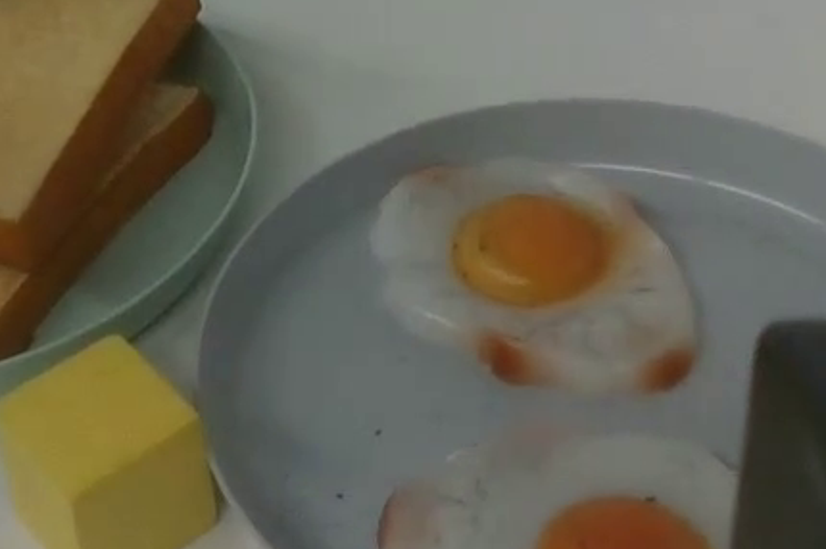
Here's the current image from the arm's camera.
**Question:** Planning a pinch grasp on the fried egg near (x=534, y=279): how wide is it? Reply in plain English.
**Answer:** Measured across, the fried egg near (x=534, y=279) comes to 78 millimetres.

**Question:** Guess how far the yellow cube is from the lens. Reply in plain English.
**Answer:** The distance between the camera and the yellow cube comes out to 375 millimetres.

**Question:** Work out how far the grey-blue plate near (x=339, y=404) is from the yellow cube near (x=100, y=432). Reply in plain English.
**Answer:** Measured point to point, the grey-blue plate near (x=339, y=404) and the yellow cube near (x=100, y=432) are 68 millimetres apart.

